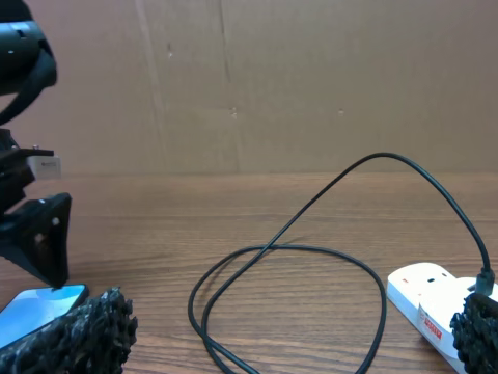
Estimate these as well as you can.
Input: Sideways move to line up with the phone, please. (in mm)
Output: 270 mm left, approximately.
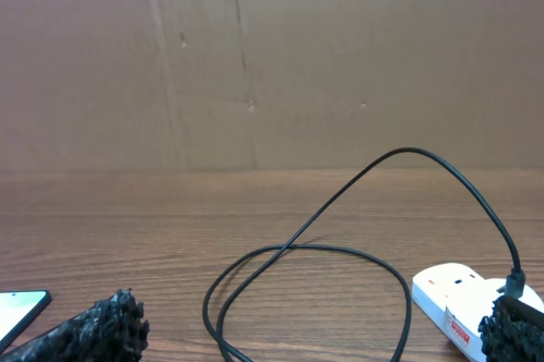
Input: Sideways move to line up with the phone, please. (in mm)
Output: 307 mm left, approximately.
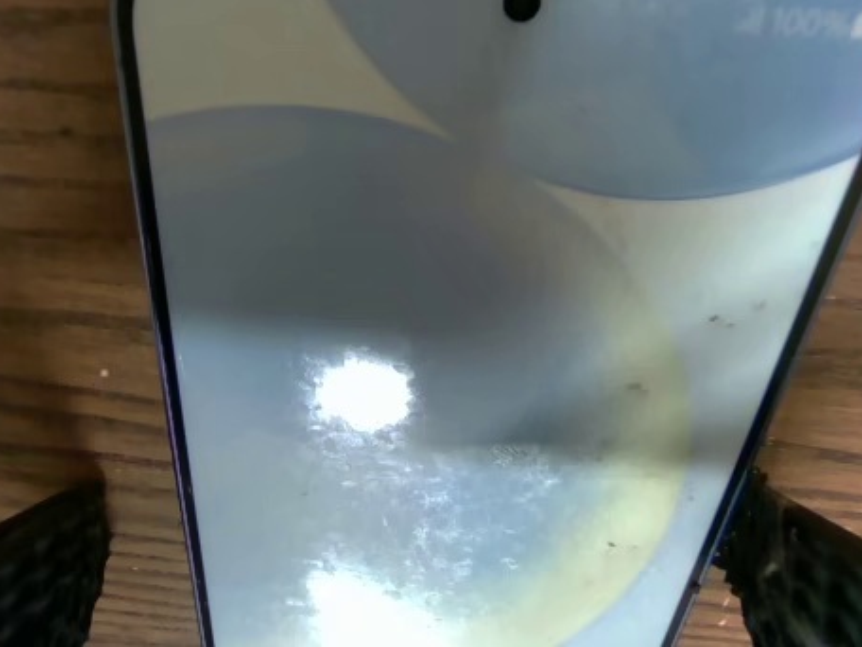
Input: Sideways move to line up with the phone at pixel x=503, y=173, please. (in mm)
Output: 12 mm right, approximately.
